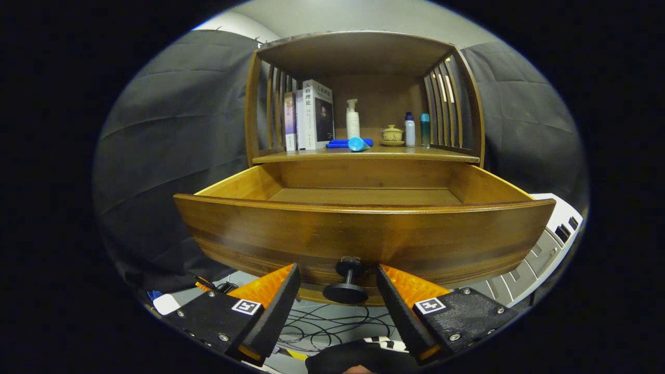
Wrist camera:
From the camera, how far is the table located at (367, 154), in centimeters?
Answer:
The camera is 32.1 cm from the table located at (367, 154).
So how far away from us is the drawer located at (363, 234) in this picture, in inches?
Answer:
I'd say 5.1 in.
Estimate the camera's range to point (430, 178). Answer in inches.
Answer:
Around 16.3 in.
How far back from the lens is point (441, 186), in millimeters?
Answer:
That's 416 mm.
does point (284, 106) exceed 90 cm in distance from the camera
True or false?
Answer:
False
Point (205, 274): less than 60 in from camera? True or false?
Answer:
True
